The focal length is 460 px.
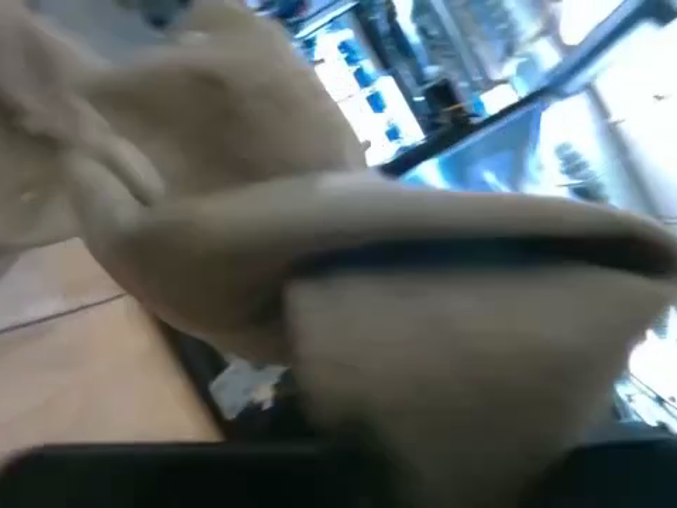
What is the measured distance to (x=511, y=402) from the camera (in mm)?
65

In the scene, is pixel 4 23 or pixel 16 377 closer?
pixel 4 23

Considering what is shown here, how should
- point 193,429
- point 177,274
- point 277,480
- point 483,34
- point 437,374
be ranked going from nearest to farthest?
point 277,480, point 437,374, point 177,274, point 193,429, point 483,34

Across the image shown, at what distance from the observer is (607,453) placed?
4.3 centimetres

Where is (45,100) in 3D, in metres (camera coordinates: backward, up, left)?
(-0.321, 0.104, 0.199)

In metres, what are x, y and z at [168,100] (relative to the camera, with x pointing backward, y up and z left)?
(-0.109, 0.036, 0.039)

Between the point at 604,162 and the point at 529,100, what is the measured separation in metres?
2.82

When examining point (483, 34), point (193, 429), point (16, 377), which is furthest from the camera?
point (483, 34)

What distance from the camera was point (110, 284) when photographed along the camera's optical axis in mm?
504

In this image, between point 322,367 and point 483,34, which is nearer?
point 322,367

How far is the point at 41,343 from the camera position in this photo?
15.40 inches

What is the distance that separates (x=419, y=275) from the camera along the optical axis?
76mm

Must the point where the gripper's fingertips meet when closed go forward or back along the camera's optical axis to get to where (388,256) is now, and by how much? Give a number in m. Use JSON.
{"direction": "back", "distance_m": 0.030}

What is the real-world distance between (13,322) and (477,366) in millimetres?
421

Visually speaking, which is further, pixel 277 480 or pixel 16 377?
pixel 16 377

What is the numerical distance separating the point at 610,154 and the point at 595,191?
272mm

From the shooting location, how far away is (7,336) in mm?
367

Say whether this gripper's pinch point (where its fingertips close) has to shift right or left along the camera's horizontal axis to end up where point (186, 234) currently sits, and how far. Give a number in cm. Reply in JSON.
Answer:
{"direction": "left", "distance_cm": 4.5}

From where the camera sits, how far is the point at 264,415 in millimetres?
578

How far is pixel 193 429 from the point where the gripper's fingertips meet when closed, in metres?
0.47

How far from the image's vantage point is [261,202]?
86 mm

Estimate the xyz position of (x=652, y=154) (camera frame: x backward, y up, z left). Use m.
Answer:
(-2.974, 0.677, -2.135)

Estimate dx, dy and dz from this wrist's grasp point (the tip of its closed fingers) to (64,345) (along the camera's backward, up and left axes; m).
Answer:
(-0.302, -0.060, 0.257)

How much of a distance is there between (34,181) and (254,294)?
309mm

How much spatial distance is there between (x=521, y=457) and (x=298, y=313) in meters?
0.04

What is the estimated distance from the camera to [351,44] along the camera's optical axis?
12.278ft

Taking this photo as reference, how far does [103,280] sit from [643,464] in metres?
0.54
